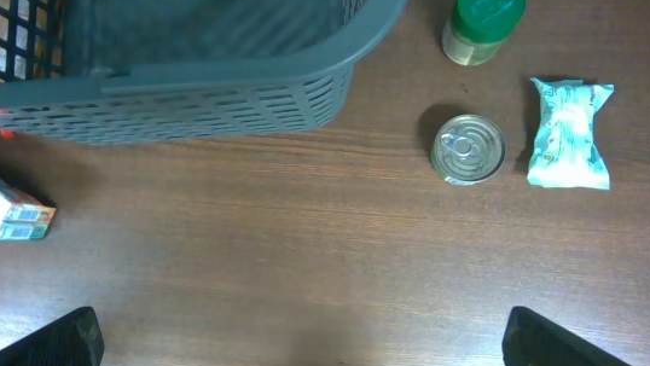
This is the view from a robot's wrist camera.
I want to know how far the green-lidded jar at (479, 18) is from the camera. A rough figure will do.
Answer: About 0.40 metres.
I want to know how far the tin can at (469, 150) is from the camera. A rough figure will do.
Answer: About 0.44 metres.
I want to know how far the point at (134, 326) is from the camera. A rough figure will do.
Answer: About 0.47 metres.
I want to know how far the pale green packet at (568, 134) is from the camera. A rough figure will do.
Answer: About 0.43 metres.
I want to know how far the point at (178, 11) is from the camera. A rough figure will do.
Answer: About 0.50 metres.
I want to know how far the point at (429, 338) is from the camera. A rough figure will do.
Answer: About 0.45 metres.
